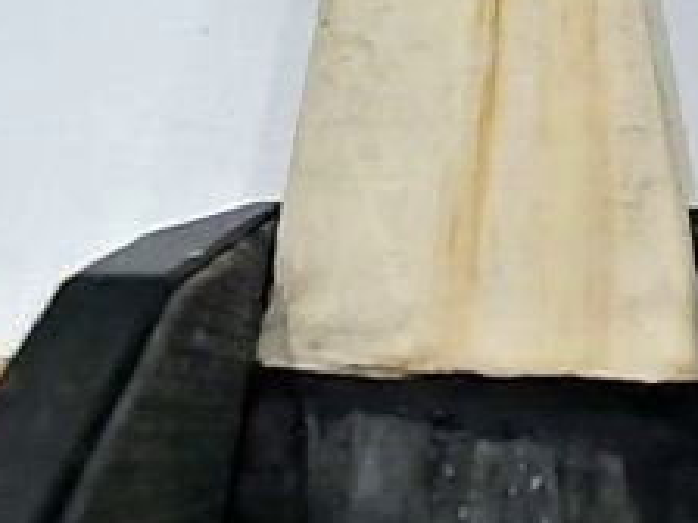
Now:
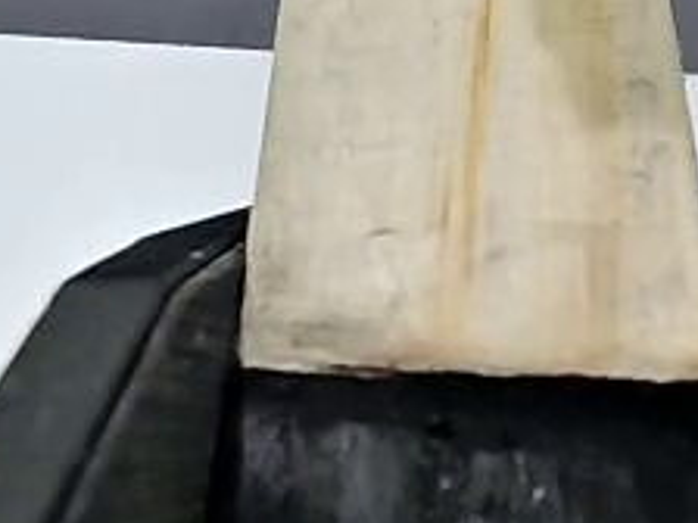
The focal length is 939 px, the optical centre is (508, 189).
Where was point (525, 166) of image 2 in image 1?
moved
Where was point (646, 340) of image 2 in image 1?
moved
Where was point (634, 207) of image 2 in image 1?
moved
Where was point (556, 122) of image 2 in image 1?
moved
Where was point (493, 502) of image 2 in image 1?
moved
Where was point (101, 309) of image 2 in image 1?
on the gripper
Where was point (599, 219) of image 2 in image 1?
moved
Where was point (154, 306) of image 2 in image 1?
on the gripper
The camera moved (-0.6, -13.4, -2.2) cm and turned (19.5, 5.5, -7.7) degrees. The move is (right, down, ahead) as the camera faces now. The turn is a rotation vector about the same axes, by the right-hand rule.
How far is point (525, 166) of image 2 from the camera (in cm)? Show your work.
Match in image 1: it moved, so can't triangulate
Depth by eye ~ 8.1 cm
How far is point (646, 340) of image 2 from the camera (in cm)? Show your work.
Match in image 1: it moved, so can't triangulate
Depth by eye ~ 7.4 cm
